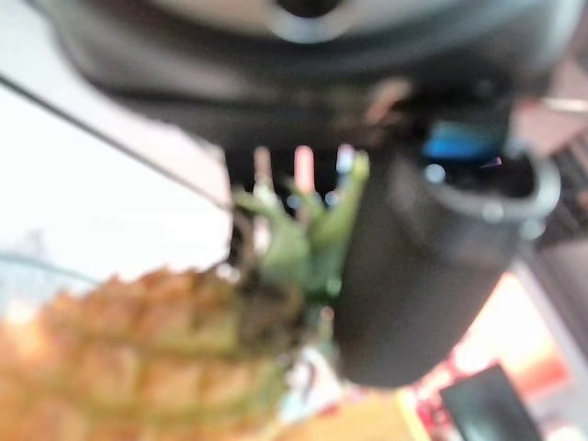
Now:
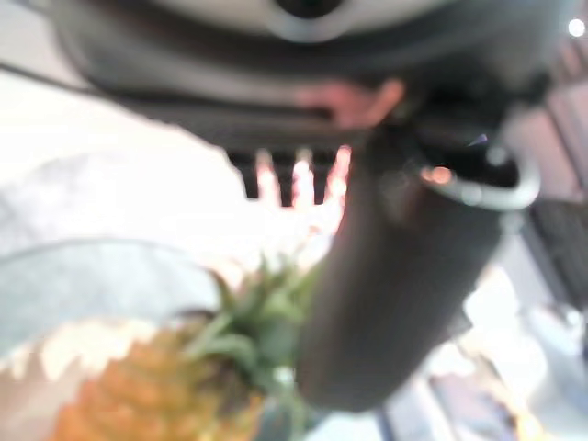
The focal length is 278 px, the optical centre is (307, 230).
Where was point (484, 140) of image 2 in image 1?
on the gripper
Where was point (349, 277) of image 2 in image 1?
on the gripper
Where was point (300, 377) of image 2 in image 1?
on the gripper
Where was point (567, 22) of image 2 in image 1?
on the gripper
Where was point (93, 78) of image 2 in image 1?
on the gripper
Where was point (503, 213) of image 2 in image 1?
on the gripper
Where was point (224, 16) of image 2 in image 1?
on the gripper
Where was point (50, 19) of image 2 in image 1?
on the gripper
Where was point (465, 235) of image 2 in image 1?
on the gripper
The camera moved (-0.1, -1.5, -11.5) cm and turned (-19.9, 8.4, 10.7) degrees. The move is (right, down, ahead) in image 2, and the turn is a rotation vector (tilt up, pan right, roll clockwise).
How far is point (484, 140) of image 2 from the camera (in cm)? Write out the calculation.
Match in image 1: it moves with the camera, so can't triangulate
Estimated depth: about 5.4 cm
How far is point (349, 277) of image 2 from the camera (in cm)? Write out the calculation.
Match in image 1: it moves with the camera, so can't triangulate
Estimated depth: about 6.9 cm
